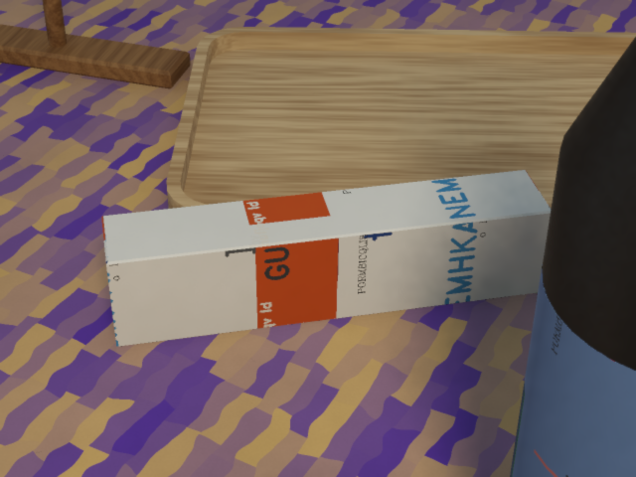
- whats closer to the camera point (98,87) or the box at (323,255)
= box at (323,255)
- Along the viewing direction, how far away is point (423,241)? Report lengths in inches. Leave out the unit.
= 19.8
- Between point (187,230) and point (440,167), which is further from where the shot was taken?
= point (440,167)
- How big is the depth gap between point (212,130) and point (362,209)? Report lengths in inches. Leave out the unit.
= 5.4
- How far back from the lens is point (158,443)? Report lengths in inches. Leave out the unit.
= 18.0
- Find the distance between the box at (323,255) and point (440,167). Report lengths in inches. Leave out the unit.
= 5.6
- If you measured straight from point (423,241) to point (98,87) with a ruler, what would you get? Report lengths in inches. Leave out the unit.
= 10.7
